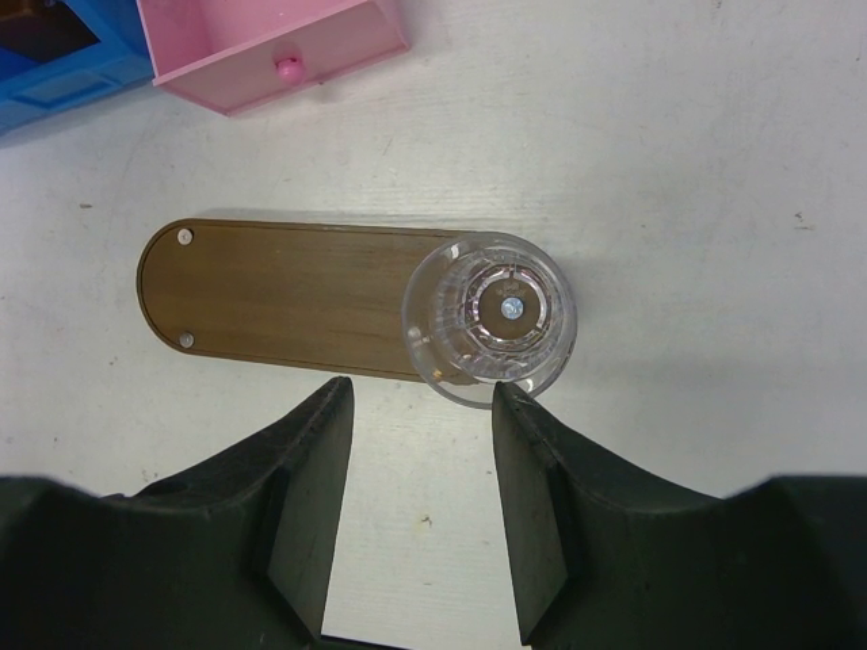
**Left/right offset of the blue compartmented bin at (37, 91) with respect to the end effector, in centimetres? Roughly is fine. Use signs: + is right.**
-28

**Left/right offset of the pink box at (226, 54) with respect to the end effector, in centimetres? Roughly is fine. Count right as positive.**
-12

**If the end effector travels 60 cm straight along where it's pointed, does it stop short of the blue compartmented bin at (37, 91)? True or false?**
False

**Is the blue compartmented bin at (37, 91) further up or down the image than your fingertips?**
Up

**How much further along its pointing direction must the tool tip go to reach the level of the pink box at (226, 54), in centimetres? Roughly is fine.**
24

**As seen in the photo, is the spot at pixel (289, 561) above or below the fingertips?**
Below

